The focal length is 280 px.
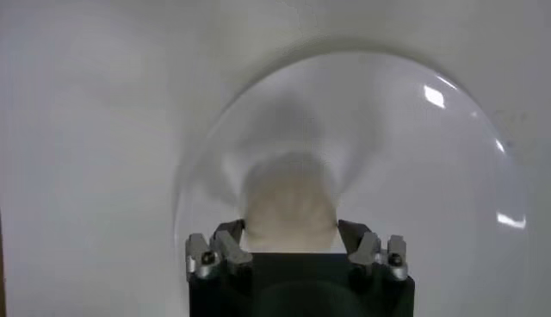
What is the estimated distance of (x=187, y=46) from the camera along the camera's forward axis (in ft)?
0.790

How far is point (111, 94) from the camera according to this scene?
235 millimetres

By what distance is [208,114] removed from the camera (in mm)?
243

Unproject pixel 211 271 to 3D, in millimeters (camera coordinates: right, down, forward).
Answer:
(-34, 56, 140)

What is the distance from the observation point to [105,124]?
23.4cm

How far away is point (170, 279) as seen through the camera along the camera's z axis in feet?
0.788

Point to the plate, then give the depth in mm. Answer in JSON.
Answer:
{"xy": [430, 154], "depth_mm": 260}

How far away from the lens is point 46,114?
0.230 metres

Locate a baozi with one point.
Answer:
(290,202)

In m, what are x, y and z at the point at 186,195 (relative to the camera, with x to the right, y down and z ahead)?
(-0.077, 0.029, 0.234)

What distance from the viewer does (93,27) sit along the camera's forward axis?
23.3 centimetres

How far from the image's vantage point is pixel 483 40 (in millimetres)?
267

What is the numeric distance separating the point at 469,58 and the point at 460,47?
1.4cm

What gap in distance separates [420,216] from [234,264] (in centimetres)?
19.4

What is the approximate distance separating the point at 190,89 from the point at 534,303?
38.7 centimetres

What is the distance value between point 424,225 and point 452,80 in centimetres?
13.8
